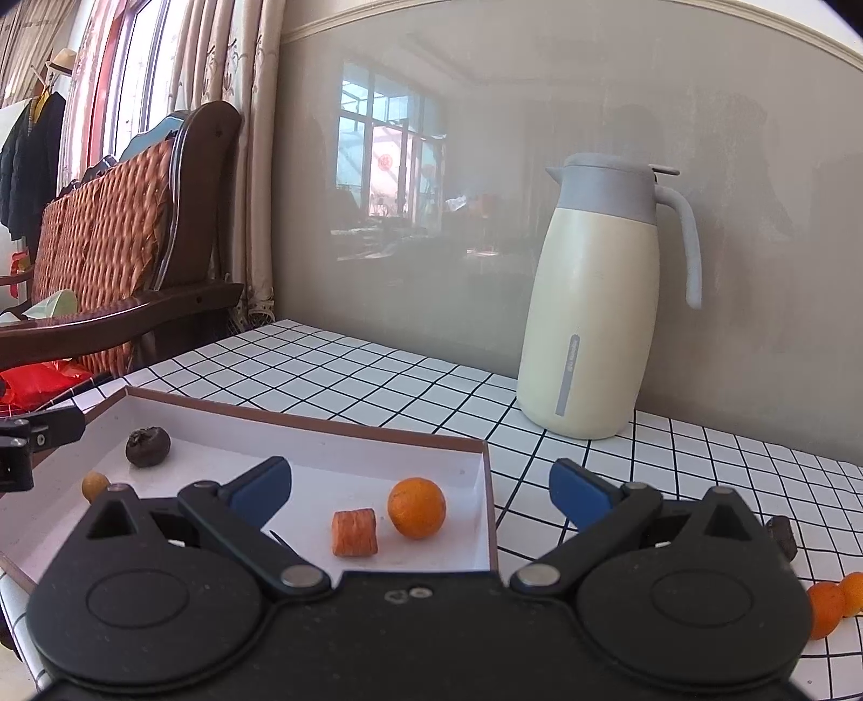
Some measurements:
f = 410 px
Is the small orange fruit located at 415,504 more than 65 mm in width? No.
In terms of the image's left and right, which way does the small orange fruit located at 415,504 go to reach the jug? right
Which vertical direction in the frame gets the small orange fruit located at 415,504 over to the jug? up
